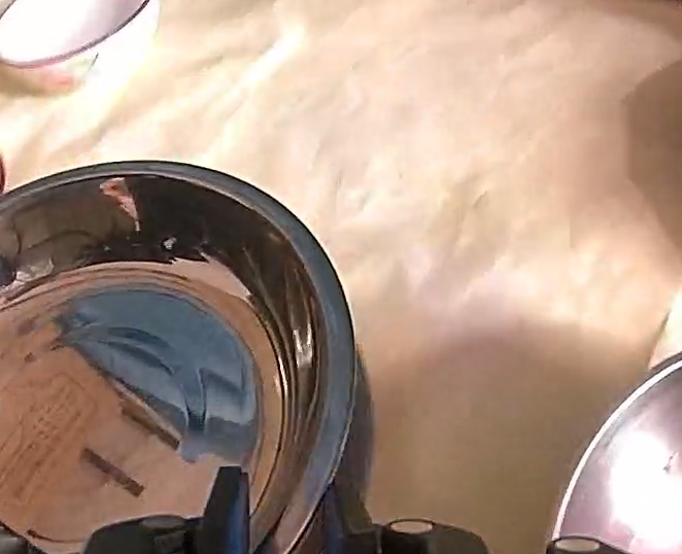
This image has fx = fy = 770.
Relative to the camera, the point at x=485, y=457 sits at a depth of 24.6 cm.
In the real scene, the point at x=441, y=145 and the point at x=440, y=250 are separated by 5.6 cm, point to point.
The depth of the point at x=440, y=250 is 29.6 cm.
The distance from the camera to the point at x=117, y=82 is 37.6 cm.
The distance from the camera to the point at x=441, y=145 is 32.6 cm.
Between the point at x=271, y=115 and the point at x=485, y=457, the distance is 18.7 cm.
